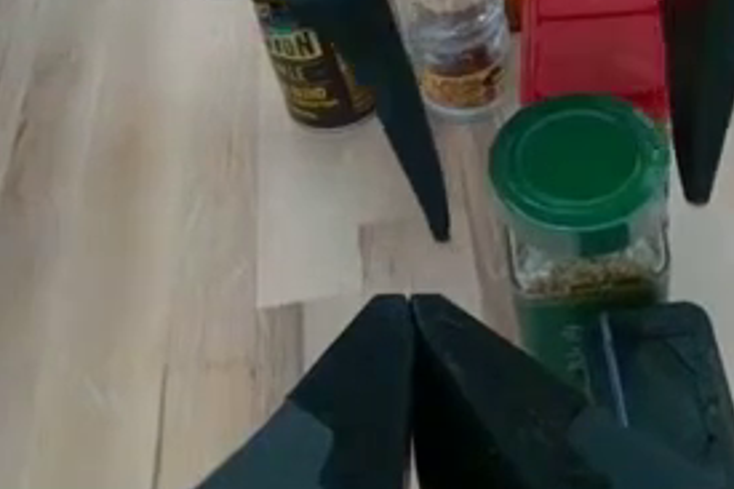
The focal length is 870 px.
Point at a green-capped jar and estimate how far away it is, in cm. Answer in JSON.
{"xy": [580, 158], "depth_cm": 21.8}
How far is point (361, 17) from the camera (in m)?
0.21
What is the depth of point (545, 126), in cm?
22.6
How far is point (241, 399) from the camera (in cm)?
32.1
